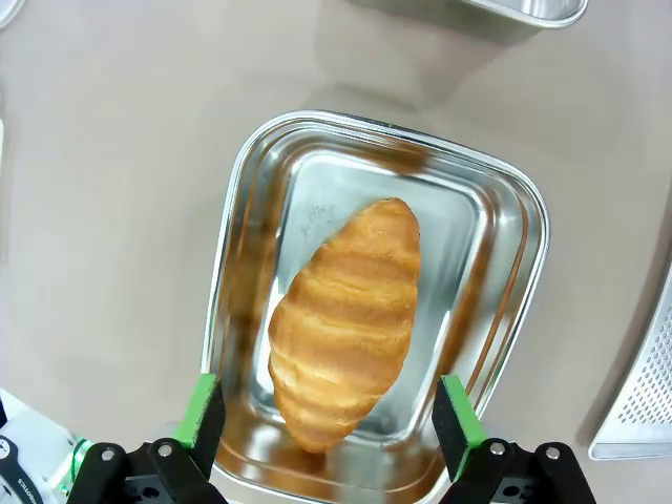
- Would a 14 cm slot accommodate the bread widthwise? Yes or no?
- yes
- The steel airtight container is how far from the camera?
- 17.9 cm
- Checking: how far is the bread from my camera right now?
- 16.7 cm
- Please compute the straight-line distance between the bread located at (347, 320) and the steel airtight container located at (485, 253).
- 7.6 cm
